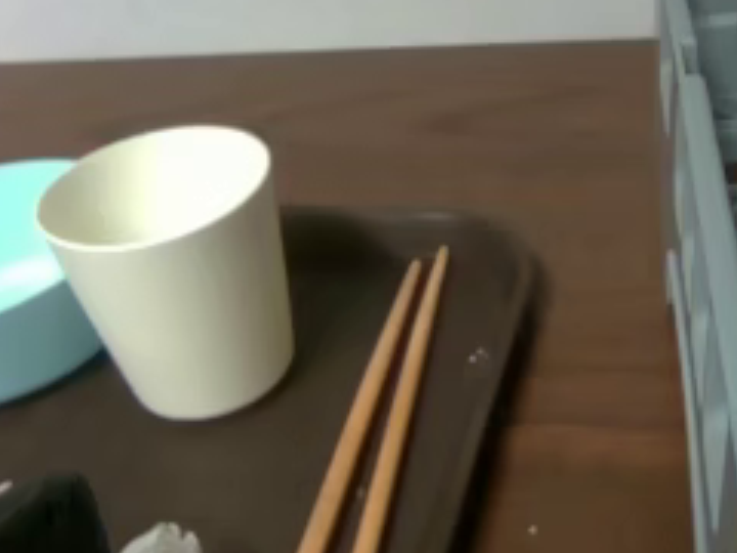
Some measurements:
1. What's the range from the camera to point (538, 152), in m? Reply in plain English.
In camera coordinates, point (538, 152) has a depth of 0.494 metres.
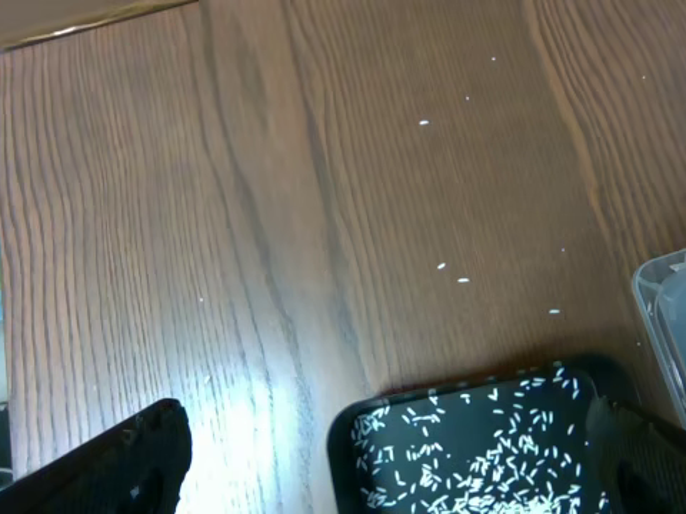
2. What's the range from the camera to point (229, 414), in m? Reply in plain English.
In camera coordinates, point (229, 414) has a depth of 0.333 metres.
